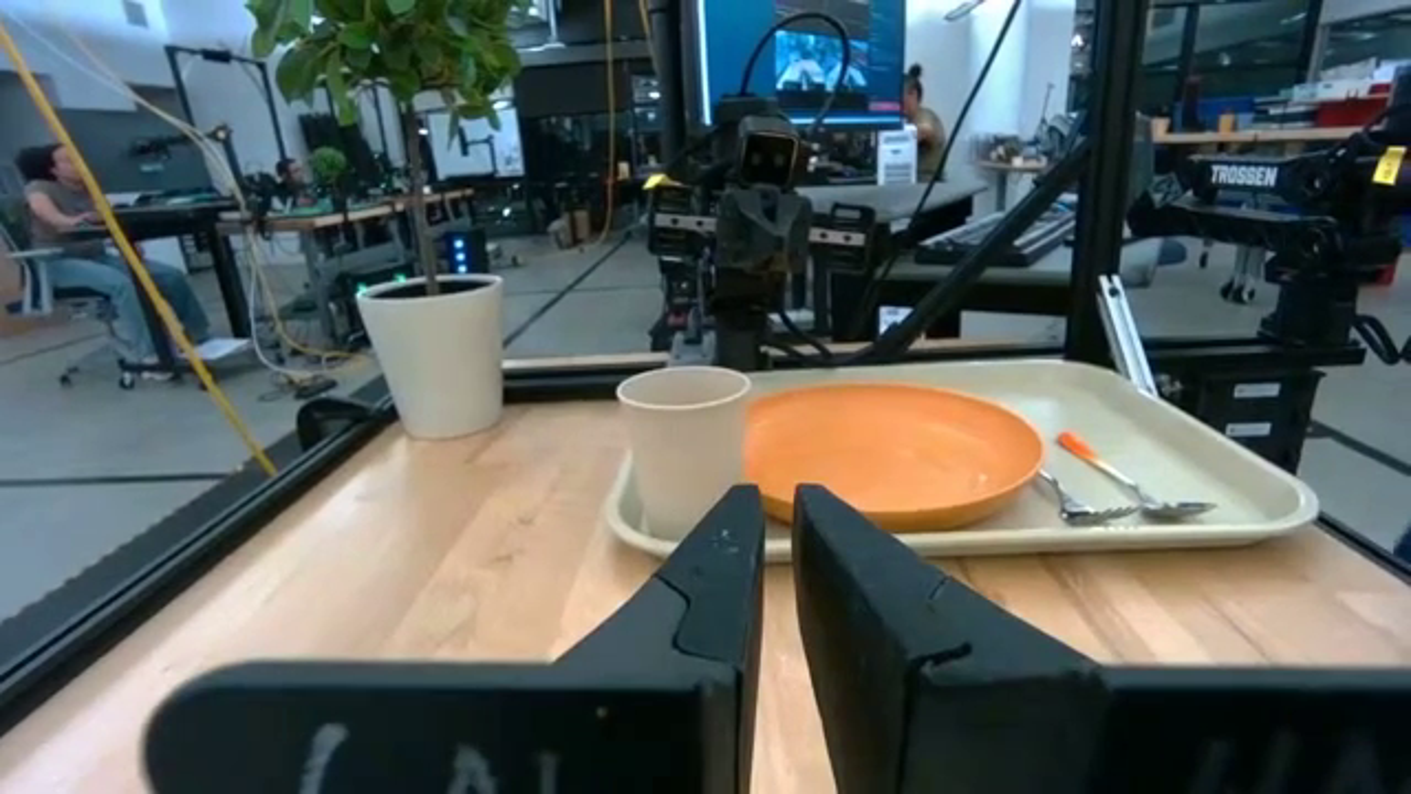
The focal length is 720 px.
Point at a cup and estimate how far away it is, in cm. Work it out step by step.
Pixel: (684, 466)
Edge pixels: (633, 461), (743, 439)
Size in pixels = sqrt((743 - 633)**2 + (461 - 439)**2) = 112 px
Physical size ~ 6.8 cm
Depth = focal length * physical size / size in pixels = 720 * 6.8 / 112 = 43.7 cm
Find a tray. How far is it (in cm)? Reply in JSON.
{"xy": [1162, 448], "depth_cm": 55.7}
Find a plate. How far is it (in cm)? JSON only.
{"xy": [922, 453], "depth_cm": 56.2}
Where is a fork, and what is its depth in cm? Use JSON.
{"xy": [1085, 517], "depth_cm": 46.1}
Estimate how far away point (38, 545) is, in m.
2.25
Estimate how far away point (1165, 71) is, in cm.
496.4
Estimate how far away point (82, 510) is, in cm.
247.7
